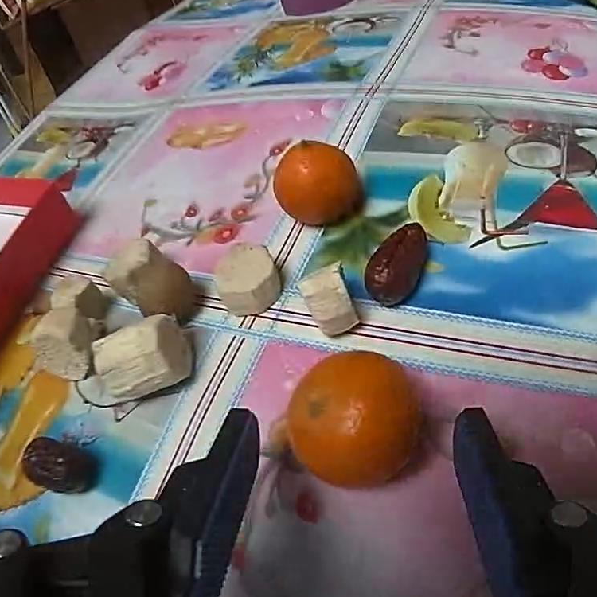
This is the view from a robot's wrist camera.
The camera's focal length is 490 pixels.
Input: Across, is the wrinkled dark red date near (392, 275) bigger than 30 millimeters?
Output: No.
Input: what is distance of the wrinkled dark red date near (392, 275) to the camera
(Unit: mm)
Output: Its depth is about 157 millimeters.
